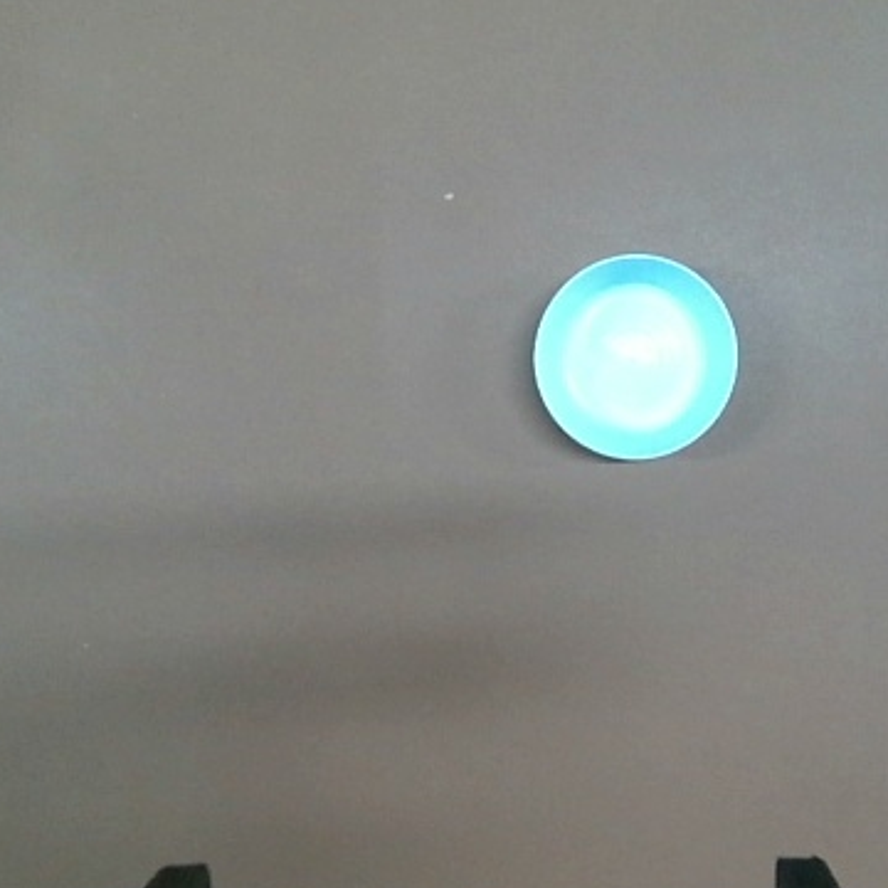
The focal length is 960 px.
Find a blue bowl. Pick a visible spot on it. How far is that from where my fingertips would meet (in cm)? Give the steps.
Where the fingertips would meet: pixel (495, 876), depth ≈ 16.4 cm
Blue bowl: pixel (637, 356), depth ≈ 59.5 cm
Forward = object depth - fingertip depth = 59.5 - 16.4 = 43.1 cm
Right of the fingertips ≈ 6.0 cm
Down from the fingertips ≈ -16.7 cm
Distance = sqrt(forward^2 + right^2 + down^2) = sqrt(43.1^2 + 6.0^2 + (-16.7)^2) = 46.6 cm
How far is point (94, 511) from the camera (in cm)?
63.1
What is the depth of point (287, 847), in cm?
66.2
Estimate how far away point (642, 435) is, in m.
0.597
